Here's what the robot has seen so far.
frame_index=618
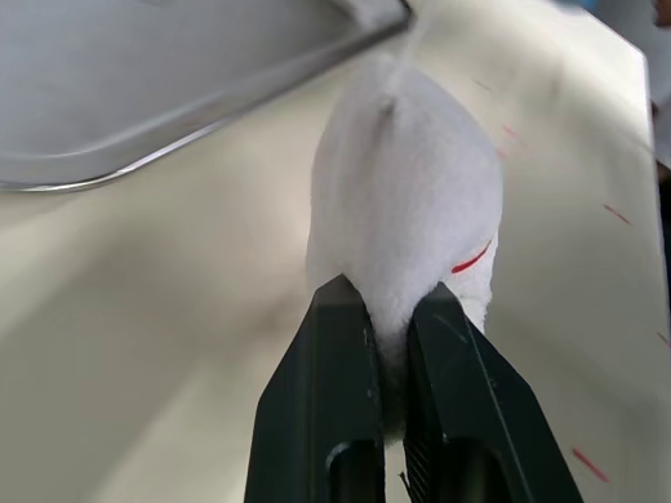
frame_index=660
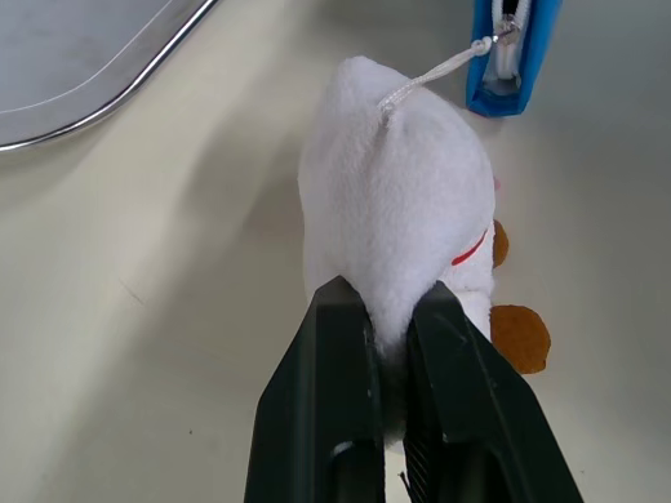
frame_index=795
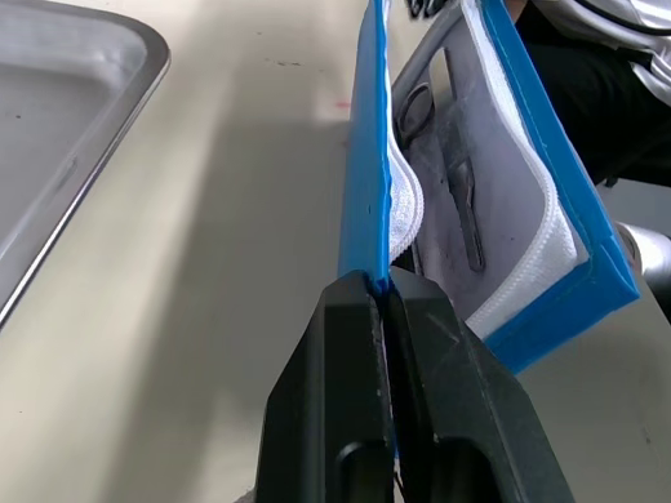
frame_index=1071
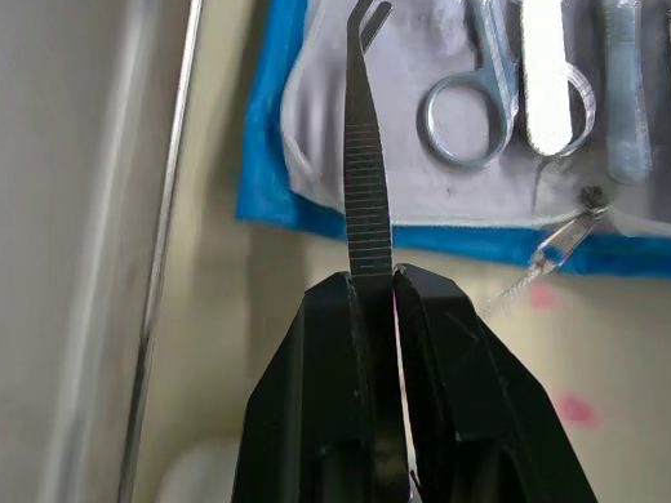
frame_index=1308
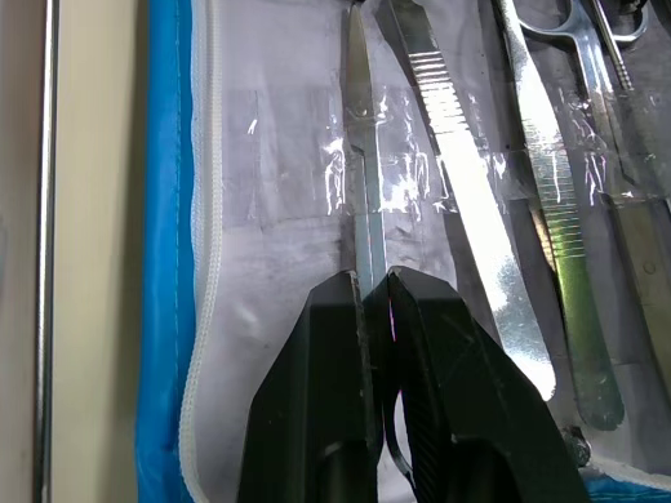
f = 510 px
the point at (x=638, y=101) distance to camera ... 131 millimeters
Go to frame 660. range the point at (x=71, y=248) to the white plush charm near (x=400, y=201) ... 99 millimeters
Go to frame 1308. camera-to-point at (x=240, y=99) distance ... 120 millimeters
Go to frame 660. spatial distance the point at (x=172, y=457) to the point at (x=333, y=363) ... 71 millimeters
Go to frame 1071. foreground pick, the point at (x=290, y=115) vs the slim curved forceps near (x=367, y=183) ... the slim curved forceps near (x=367, y=183)
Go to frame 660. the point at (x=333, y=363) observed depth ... 66 millimeters
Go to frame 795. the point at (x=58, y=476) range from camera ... 128 millimeters
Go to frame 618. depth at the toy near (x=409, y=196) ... 75 millimeters
